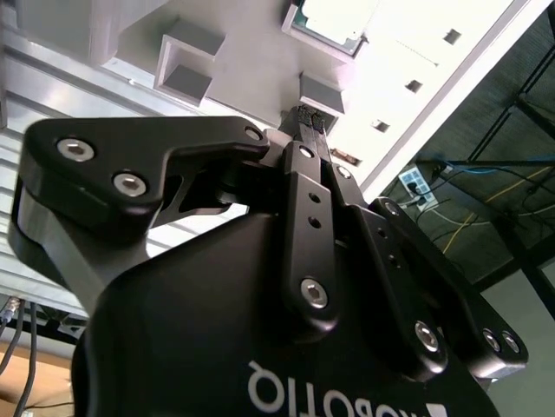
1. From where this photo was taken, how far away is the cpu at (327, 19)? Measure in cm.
21.9 cm
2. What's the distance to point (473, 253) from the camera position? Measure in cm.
153.4 cm
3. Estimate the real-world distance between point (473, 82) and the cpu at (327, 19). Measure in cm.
12.6 cm
